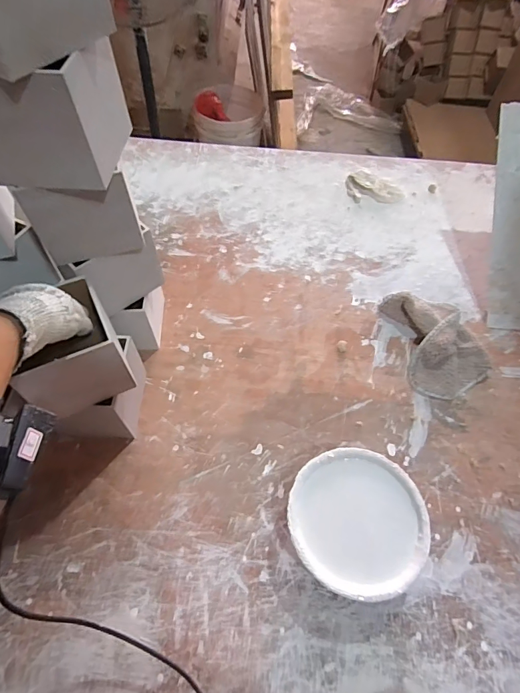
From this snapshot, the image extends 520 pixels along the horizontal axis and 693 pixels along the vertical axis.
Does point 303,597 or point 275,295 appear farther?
point 275,295

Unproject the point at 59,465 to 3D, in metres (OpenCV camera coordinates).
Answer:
(-0.287, 0.171, 0.581)

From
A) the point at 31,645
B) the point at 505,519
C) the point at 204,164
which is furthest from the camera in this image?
the point at 204,164

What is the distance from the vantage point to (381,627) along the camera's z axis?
488 mm

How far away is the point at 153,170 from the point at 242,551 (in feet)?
2.67

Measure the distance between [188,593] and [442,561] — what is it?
0.33m

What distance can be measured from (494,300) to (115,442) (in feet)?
2.29

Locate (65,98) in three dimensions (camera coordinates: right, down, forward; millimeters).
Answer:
(-162, -206, 336)

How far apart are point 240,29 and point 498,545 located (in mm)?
2432

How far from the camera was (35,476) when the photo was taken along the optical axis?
571 mm

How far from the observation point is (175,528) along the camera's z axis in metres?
0.54

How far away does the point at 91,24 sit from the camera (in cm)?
34.1

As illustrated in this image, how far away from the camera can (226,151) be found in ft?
3.27

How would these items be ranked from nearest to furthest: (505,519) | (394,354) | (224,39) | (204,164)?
1. (505,519)
2. (394,354)
3. (204,164)
4. (224,39)

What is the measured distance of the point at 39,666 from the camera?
454 mm

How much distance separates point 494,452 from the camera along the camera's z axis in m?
0.62

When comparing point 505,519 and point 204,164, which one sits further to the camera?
point 204,164

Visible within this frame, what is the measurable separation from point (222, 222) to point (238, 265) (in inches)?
5.11

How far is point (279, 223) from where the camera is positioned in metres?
0.86

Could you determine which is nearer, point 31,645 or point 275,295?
point 31,645

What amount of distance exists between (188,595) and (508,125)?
0.92 m

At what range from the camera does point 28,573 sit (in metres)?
0.51

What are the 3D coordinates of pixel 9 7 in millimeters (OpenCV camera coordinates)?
(-176, -239, 285)
